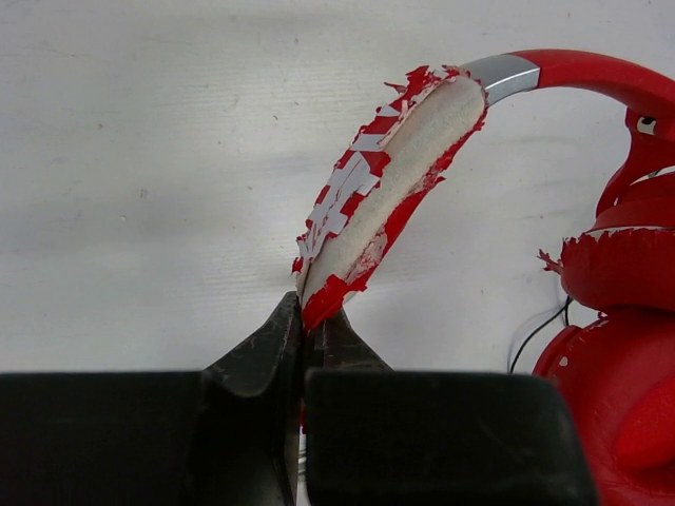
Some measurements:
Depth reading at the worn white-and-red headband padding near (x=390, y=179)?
3.9 in
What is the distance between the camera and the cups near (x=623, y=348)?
5.8 in
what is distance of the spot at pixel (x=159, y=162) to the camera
10.2 in
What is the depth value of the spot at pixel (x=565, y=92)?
13.1 in
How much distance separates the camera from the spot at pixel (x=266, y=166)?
11.0 in
